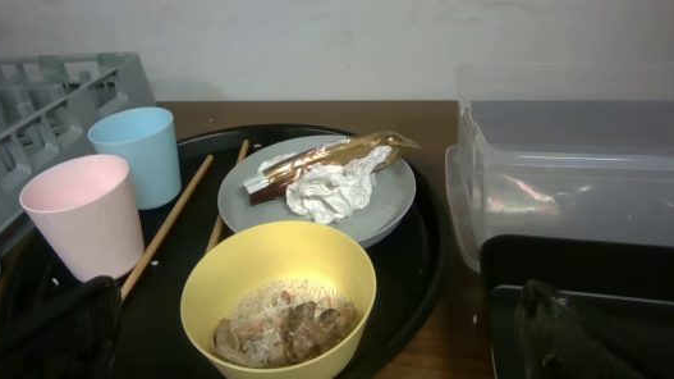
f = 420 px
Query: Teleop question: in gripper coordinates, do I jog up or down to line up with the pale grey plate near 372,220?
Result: Down.
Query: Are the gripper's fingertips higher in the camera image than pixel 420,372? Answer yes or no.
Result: Yes.
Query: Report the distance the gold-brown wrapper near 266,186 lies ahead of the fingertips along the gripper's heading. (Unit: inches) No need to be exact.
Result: ~11 in.
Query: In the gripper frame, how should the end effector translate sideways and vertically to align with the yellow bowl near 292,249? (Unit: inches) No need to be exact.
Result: 1 in to the left, 5 in down.
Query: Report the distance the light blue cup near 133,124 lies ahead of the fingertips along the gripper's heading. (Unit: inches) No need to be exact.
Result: ~13 in.
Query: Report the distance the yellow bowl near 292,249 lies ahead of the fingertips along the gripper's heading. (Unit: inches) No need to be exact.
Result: ~7 in.
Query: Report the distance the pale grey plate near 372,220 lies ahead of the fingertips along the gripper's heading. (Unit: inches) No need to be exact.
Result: ~9 in.
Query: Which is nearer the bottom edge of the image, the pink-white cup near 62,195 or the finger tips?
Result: The finger tips.
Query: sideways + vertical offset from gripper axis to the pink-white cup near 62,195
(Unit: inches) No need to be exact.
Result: 8 in to the left, 4 in down.
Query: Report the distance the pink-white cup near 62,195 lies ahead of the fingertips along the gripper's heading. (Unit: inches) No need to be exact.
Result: ~8 in.
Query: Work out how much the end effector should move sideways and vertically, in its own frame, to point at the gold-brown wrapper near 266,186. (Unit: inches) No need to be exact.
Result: 2 in to the left, 5 in down.
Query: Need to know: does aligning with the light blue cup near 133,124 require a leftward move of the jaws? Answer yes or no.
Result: Yes.
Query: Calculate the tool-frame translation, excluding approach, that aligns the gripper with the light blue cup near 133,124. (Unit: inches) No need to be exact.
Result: 7 in to the left, 3 in down.
